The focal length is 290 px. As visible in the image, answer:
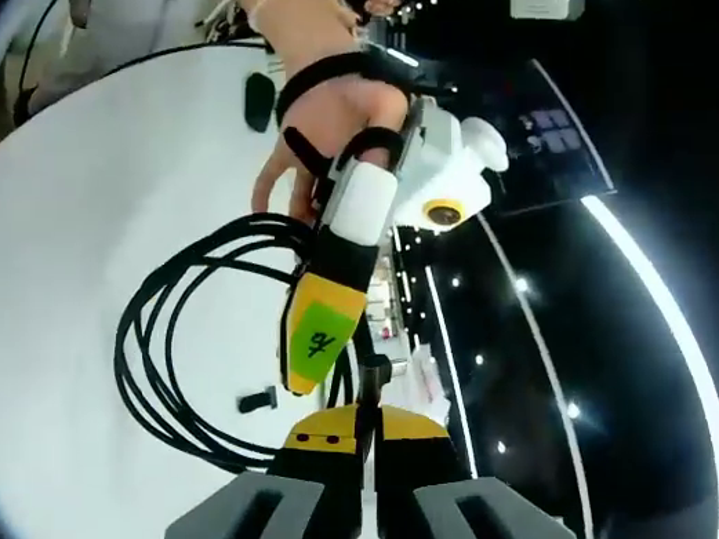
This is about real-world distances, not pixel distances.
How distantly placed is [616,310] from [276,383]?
259.7 cm

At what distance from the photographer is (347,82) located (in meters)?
0.136

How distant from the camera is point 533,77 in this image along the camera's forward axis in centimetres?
69.5

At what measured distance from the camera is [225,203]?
0.290 m

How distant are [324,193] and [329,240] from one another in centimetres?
5.1

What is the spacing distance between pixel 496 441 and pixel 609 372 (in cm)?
236.5

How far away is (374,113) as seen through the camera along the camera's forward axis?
13.6 centimetres

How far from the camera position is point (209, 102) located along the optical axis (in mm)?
231

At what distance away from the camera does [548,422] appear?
2411 millimetres

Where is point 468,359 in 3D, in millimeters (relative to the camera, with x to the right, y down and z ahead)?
(1826, 1529, 4533)

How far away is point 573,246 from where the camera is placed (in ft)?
7.531

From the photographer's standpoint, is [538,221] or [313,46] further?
[538,221]

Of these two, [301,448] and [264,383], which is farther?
[264,383]

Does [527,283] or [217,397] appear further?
[527,283]

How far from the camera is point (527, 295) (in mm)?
2947

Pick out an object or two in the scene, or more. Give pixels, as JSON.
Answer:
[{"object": "black data cable", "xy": [177, 348]}, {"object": "white desk", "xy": [46, 280]}]

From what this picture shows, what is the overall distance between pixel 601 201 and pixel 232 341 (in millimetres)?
2339

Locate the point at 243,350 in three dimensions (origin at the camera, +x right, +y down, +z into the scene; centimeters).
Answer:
(-13.4, 9.3, 30.8)
